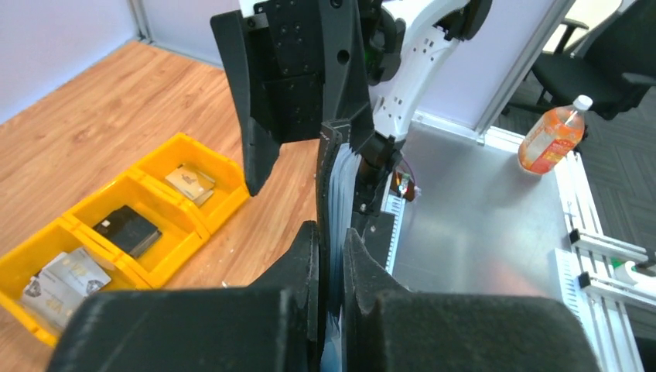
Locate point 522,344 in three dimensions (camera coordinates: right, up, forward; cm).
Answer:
(1.8, -1.5, 3.1)

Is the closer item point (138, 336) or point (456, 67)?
point (138, 336)

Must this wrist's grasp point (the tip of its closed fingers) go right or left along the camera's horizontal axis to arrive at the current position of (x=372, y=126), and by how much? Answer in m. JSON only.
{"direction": "right", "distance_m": 0.029}

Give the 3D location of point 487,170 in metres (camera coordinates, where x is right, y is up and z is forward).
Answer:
(0.387, 0.047, 0.838)

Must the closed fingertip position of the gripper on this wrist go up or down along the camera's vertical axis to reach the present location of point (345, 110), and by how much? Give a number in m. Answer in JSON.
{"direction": "up", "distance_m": 0.070}

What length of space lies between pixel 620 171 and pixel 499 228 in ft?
7.666

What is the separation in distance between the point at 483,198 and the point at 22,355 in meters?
0.862

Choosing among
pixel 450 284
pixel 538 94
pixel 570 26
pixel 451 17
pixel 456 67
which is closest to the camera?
pixel 451 17

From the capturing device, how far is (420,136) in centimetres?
87.8

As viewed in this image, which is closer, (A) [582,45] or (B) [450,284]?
(B) [450,284]

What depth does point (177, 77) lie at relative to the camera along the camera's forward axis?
34.07 inches

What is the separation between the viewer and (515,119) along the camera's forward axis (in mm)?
2421

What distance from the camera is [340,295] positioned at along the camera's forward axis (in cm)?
11.2

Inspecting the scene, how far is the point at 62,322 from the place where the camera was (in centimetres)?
47.3

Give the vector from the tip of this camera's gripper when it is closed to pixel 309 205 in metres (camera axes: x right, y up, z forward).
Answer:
(-0.050, -0.015, 0.532)

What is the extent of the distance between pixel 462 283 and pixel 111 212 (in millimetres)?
643

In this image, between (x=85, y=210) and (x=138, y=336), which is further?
(x=85, y=210)

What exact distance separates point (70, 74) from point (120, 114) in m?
0.201

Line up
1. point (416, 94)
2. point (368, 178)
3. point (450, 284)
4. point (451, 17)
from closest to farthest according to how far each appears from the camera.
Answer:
point (451, 17) → point (416, 94) → point (450, 284) → point (368, 178)

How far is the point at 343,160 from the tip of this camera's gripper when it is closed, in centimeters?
4.8

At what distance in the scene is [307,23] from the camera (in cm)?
22.0

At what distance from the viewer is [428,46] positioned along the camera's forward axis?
0.531m

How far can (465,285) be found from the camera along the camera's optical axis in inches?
24.67

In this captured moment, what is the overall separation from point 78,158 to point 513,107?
2670mm

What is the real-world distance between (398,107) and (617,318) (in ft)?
1.922

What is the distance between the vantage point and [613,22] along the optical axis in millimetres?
2123

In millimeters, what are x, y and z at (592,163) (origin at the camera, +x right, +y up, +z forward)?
(1842, 182, 2356)
